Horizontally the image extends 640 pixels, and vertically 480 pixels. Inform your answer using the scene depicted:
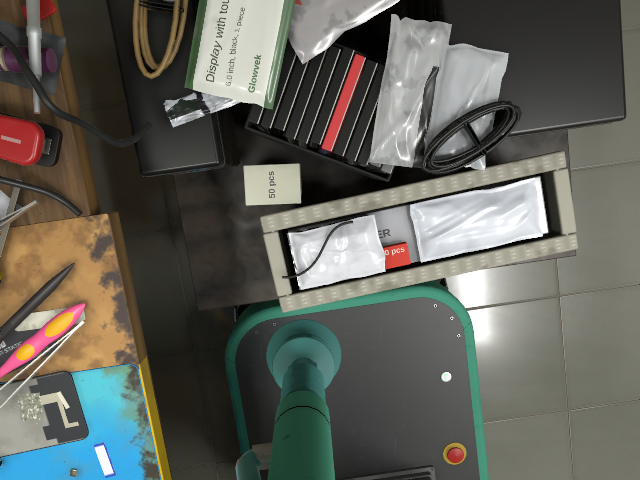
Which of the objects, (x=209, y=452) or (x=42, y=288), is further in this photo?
(x=209, y=452)

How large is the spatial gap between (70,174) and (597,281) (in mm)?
1225

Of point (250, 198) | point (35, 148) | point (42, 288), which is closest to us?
point (35, 148)

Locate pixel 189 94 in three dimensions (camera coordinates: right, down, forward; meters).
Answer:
(-0.145, -0.162, 0.571)

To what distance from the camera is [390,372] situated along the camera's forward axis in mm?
1010

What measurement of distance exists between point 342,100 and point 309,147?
18.4 cm

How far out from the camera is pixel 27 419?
0.487 metres

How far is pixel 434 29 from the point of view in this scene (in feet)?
1.831

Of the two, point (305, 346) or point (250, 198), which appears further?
point (250, 198)

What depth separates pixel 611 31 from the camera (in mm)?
571

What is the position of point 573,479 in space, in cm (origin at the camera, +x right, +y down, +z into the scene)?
(66.3, 62.7, 134.3)

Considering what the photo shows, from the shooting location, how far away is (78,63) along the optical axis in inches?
45.62

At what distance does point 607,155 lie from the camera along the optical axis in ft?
4.005

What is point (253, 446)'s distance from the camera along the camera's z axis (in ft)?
0.491

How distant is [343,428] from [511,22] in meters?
0.785

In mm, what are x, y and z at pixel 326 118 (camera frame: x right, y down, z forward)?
(7, -137, 578)

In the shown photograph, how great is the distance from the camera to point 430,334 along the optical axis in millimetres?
1001

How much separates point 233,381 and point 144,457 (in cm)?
51.1

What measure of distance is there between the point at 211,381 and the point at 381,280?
2.537 feet

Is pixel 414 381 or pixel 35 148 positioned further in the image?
pixel 414 381

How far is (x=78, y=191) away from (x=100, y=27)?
85.7 cm

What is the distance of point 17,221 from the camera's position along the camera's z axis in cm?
46.4

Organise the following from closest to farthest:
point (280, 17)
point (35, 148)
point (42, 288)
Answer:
point (35, 148) < point (42, 288) < point (280, 17)
